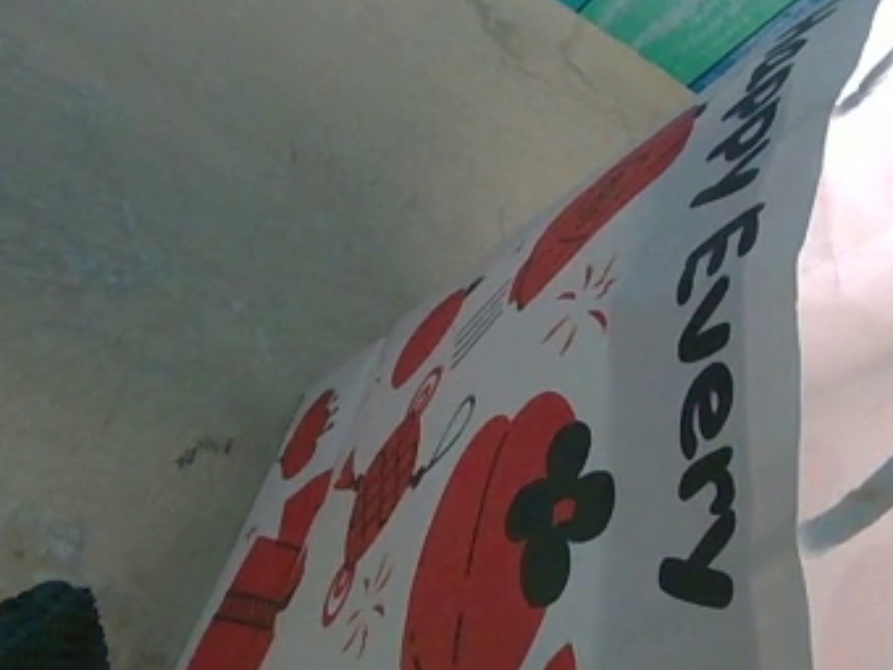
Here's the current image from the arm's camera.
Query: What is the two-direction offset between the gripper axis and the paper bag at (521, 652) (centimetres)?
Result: 0.6 left and 4.5 down
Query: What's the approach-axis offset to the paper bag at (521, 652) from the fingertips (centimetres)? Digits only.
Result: 3.9
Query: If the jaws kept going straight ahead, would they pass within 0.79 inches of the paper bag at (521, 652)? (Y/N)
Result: N.
